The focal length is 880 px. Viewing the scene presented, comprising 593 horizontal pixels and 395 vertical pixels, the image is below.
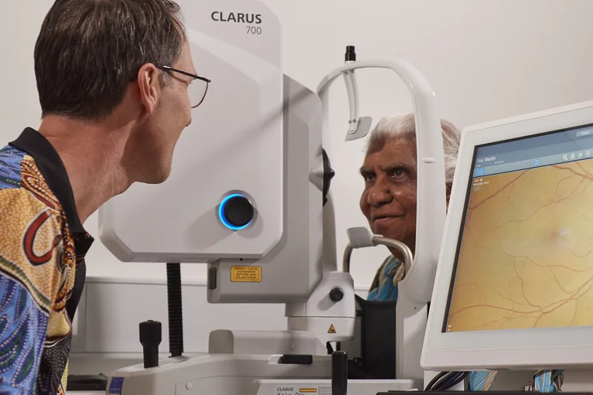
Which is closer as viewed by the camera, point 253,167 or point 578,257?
point 578,257

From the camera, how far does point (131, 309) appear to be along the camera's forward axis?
2.28 m

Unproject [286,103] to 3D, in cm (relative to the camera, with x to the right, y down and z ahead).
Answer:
(-2, -17, 160)

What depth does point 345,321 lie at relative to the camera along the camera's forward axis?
5.30 feet

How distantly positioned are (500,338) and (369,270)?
1.51m

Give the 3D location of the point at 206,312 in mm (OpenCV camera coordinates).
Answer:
(-237, 306, 2373)

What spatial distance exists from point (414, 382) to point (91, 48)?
2.52 feet

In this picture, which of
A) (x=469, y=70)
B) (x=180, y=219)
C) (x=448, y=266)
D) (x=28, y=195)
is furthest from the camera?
(x=469, y=70)

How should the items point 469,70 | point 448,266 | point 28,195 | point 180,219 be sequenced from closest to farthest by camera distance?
point 28,195 < point 448,266 < point 180,219 < point 469,70

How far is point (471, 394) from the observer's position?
0.99 m

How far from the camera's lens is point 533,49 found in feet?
9.32

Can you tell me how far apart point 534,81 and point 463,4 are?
34cm

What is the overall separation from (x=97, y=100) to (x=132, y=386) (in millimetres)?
496

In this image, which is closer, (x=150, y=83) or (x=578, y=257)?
(x=578, y=257)

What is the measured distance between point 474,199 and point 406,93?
4.90 feet

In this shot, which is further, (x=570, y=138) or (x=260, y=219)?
(x=260, y=219)

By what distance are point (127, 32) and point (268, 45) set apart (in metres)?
0.39

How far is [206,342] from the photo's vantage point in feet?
7.76

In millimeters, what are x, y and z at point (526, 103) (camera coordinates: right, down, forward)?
(743, -304, 2811)

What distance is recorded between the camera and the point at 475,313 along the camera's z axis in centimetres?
113

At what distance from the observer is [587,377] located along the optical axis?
266 centimetres

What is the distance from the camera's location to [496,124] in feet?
4.00

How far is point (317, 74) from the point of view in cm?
255
